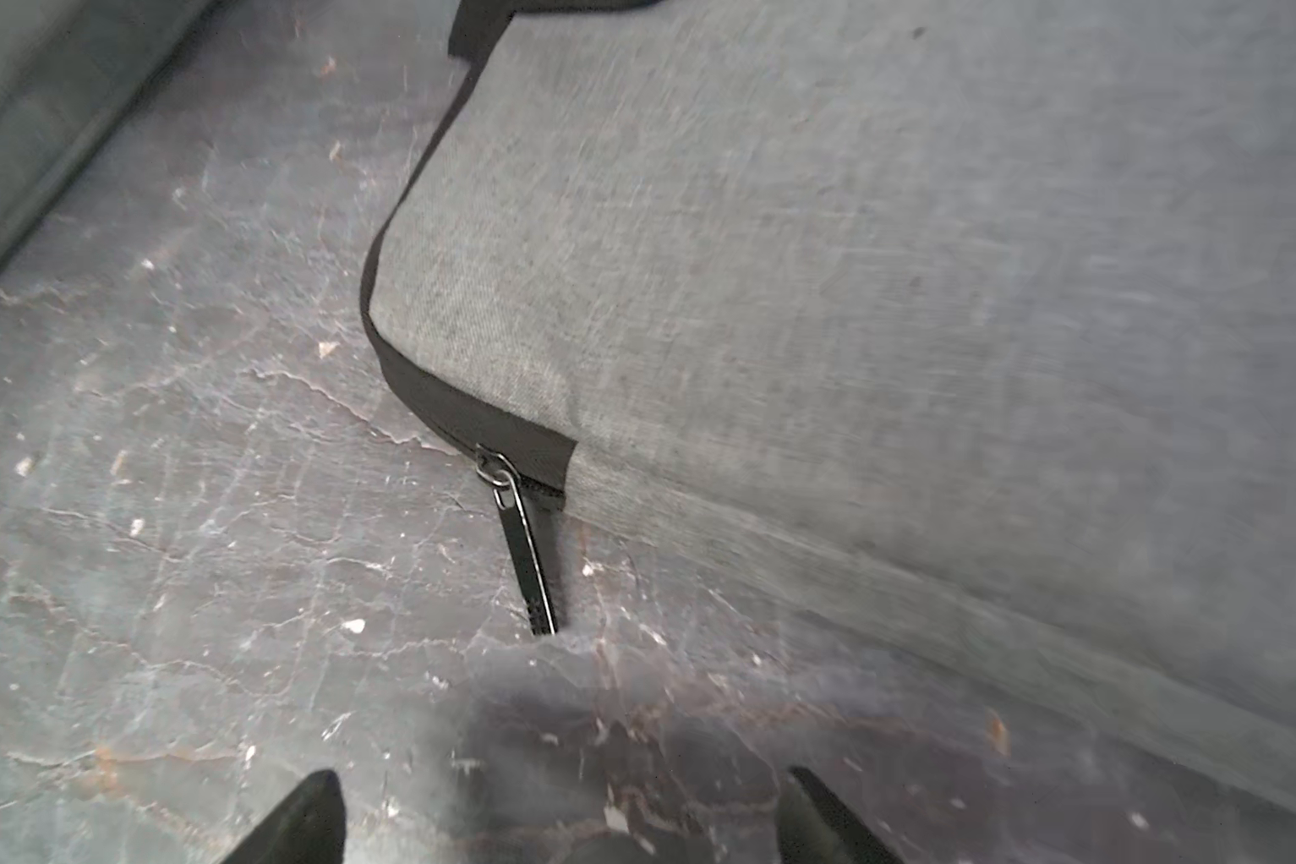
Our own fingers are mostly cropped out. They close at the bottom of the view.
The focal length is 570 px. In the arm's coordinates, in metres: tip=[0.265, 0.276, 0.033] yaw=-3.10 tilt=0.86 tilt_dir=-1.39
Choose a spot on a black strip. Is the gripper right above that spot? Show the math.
Black strip: at (473, 424)
Going straight down, the gripper lands at: (585, 807)
Gap right in the image ≈ -0.023 m
Gap up in the image ≈ 0.074 m
Image right, in the arm's axes = (cos(yaw), sin(yaw)) = (cos(-3.10), sin(-3.10)) = (-0.999, -0.042)
Image up, in the arm's axes = (-sin(yaw), cos(yaw)) = (0.042, -0.999)
Move = gap right * image right + gap up * image up = -0.023 * (-0.999, -0.042) + 0.074 * (0.042, -0.999) = (0.026, -0.073) m
New position = tip + move = (0.265, 0.276) + (0.026, -0.073) = (0.291, 0.203) m
Length of the move = sqrt(0.026^2 + (-0.073)^2) = 0.077 m
Lined up (within 0.02 m)? 0.077 >= 0.02, so no
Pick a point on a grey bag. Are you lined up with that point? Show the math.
Grey bag: at (907, 301)
Going straight down, the gripper lands at: (585, 807)
Gap right in the image ≈ 0.067 m
Gap up in the image ≈ 0.084 m
Image right, in the arm's axes = (cos(yaw), sin(yaw)) = (cos(-3.10), sin(-3.10)) = (-0.999, -0.042)
Image up, in the arm's axes = (-sin(yaw), cos(yaw)) = (0.042, -0.999)
Move = gap right * image right + gap up * image up = 0.067 * (-0.999, -0.042) + 0.084 * (0.042, -0.999) = (-0.063, -0.087) m
New position = tip + move = (0.265, 0.276) + (-0.063, -0.087) = (0.202, 0.189) m
Length of the move = sqrt((-0.063)^2 + (-0.087)^2) = 0.107 m
Lined up (within 0.02 m)? 0.107 >= 0.02, so no
